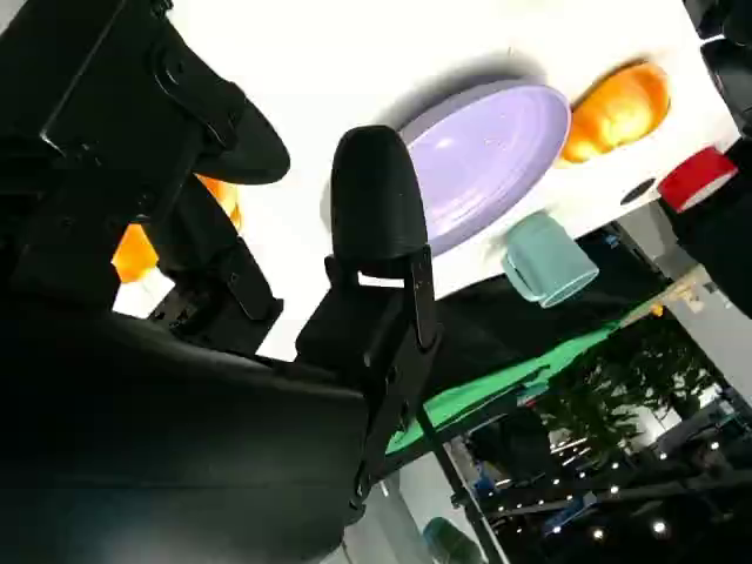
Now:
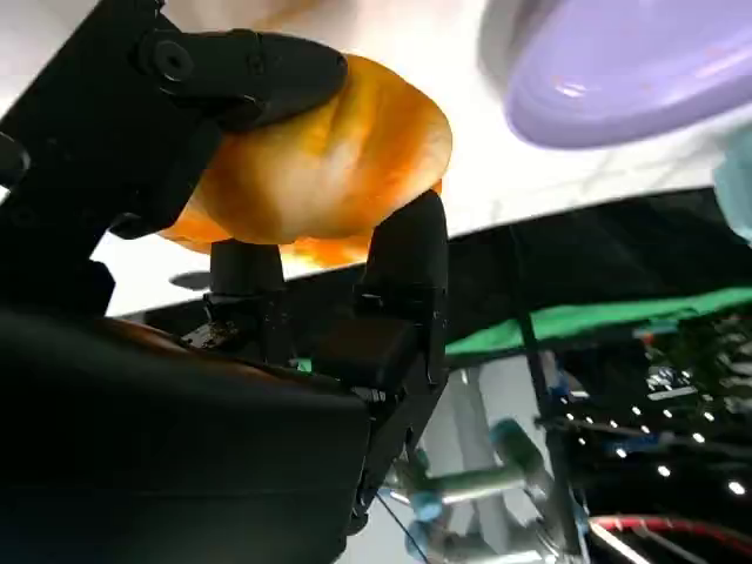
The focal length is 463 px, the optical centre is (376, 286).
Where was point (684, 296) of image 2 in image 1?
[536, 357]
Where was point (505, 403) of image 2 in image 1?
[429, 505]
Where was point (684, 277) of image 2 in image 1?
[531, 342]
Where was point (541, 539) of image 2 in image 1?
out of view
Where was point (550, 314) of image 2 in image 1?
[439, 400]
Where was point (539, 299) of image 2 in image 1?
[426, 388]
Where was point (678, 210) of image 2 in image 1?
[509, 291]
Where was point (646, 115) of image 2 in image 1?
[441, 237]
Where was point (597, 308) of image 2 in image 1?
[474, 384]
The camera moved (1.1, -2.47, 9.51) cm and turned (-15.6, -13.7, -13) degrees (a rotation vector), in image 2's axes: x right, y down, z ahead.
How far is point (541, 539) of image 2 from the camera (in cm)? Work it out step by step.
Match in image 1: out of view, so can't triangulate
Depth: about 149.5 cm
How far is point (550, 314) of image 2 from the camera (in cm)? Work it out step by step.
Match in image 1: (439, 400)
Lens distortion: small
Corrected for the turn = (439, 400) rotated by (15.6, 13.7, 13) degrees = (539, 299)
Disparity in y = 299 - 314 = -15 px
Pixels from centre = 299 - 286 = 13 px
Depth = (focal length * move down - pixels from centre * move ahead) / disparity = (463 * (-2.47) - 13 * 9.51) / (-15) = (-1143.61 - 123.63) / (-15) = -1267.24 / (-15) = 84.5 cm
